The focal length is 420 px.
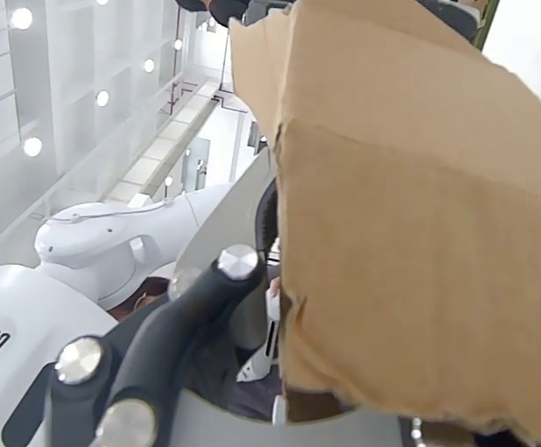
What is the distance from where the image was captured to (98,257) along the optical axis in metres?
0.540

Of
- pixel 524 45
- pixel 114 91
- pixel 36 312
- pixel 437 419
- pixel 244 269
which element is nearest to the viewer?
pixel 437 419

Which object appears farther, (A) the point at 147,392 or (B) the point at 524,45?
(B) the point at 524,45

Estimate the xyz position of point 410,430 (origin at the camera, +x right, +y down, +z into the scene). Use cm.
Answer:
(1.9, 2.9, 6.3)

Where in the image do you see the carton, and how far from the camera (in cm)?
(456, 271), 7.0 cm

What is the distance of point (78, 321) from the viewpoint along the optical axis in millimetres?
426

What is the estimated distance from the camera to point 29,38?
474.8 centimetres

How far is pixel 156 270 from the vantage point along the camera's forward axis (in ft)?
1.982

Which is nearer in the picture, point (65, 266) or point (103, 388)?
point (103, 388)

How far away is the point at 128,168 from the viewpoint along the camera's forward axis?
688.8cm

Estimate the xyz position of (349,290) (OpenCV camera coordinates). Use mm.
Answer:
(12, 10, 67)

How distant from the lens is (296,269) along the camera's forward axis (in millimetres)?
67

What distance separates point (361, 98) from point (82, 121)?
6.676 m

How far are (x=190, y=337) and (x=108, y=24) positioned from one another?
6892 mm

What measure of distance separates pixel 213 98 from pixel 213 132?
25.78 inches

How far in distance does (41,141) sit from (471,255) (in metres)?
6.225

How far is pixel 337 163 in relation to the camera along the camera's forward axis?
0.075 metres

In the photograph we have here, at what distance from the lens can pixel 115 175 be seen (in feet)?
22.071
